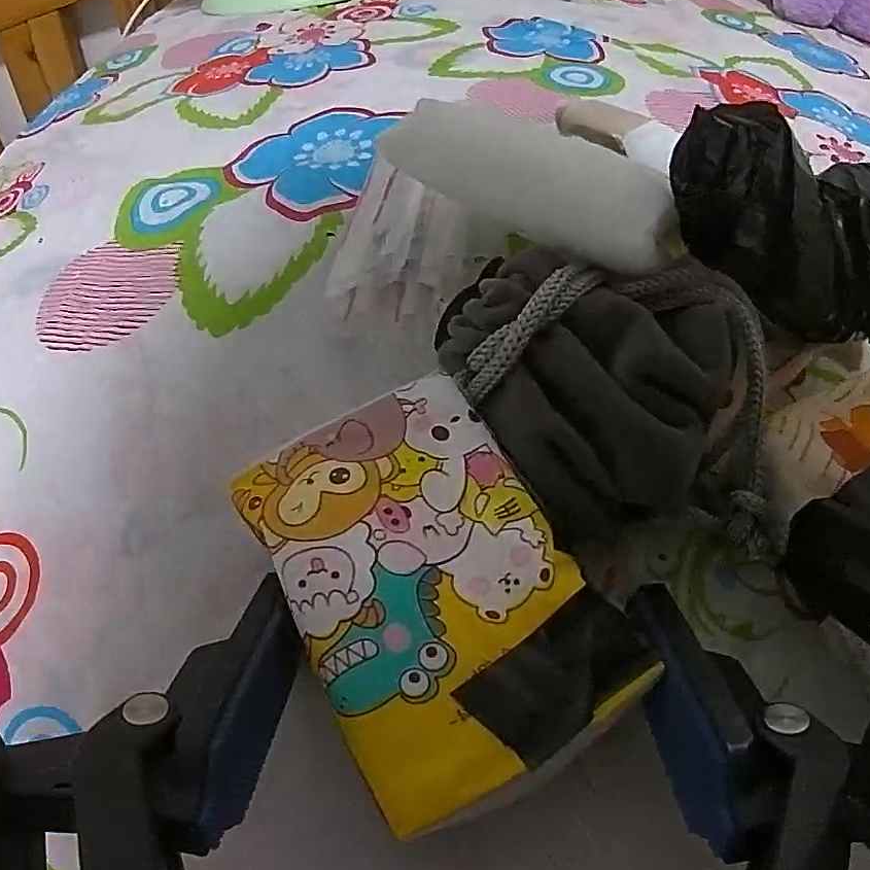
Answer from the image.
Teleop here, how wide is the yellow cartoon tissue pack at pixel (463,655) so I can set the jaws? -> 4.5 centimeters
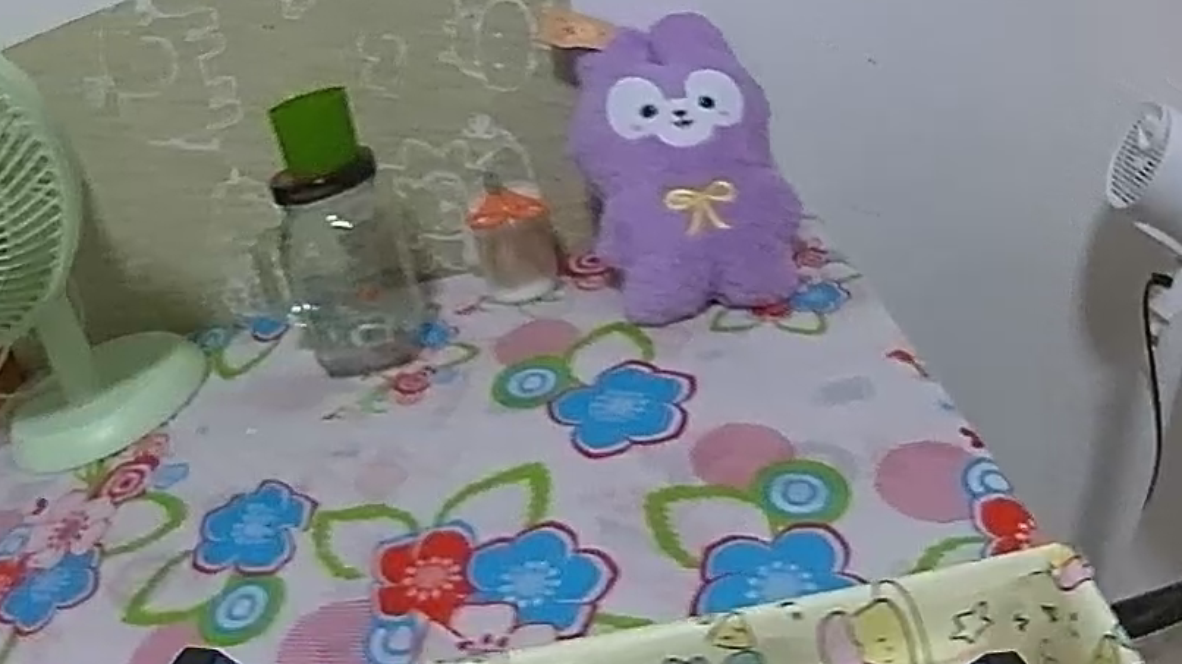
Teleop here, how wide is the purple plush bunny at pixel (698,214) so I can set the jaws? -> 12.1 centimeters
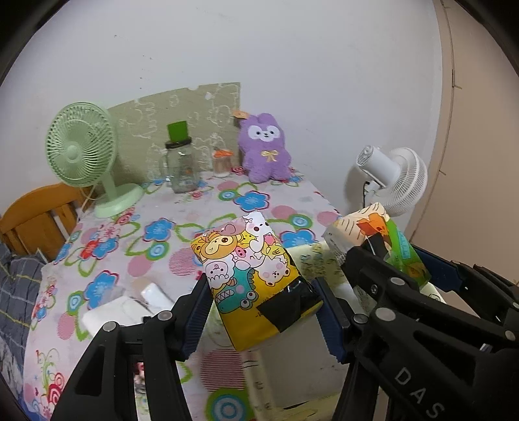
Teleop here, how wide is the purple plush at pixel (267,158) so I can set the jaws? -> 11.8 centimeters
